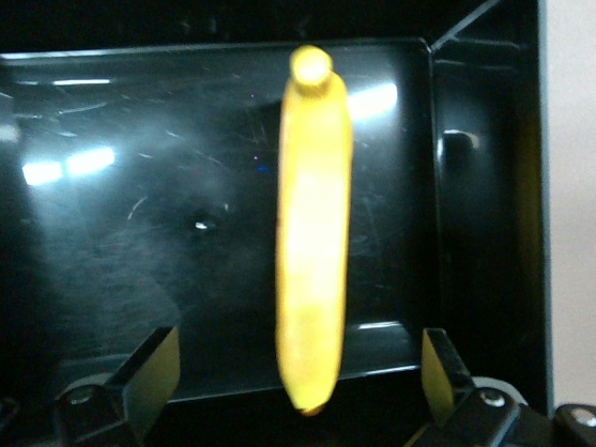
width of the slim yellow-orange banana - 4 centimetres
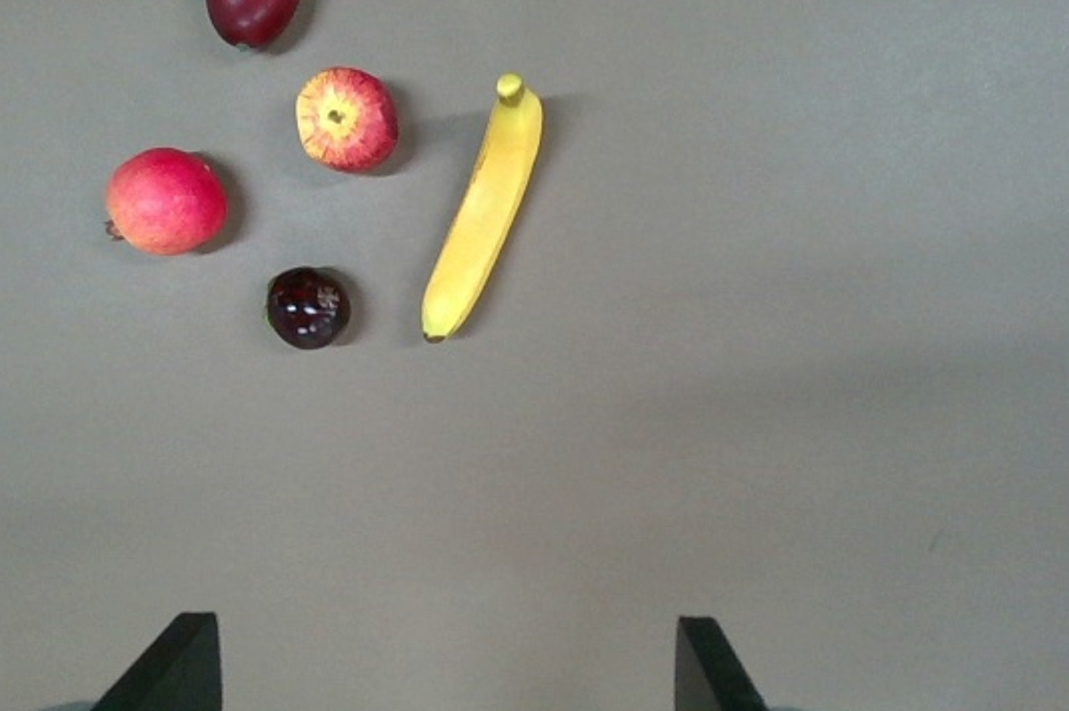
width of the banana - 4 centimetres
